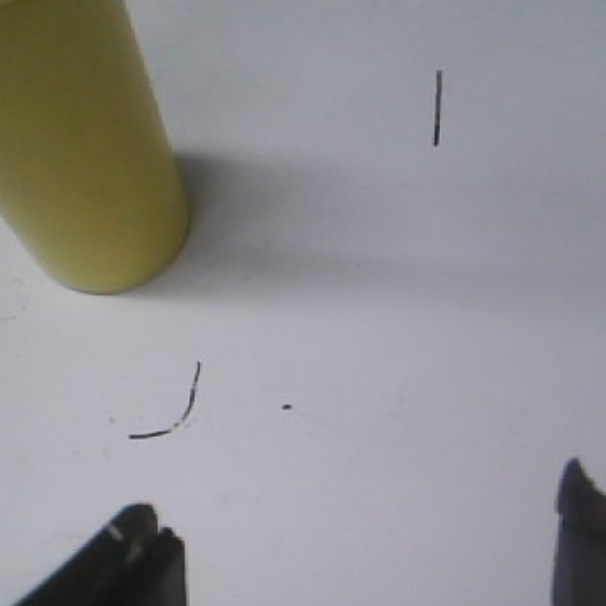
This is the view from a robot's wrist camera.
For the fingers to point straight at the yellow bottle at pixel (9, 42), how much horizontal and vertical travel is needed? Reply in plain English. 3.3 inches left and 2.6 inches up, then it's aligned.
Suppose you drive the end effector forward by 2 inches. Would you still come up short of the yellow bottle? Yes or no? yes
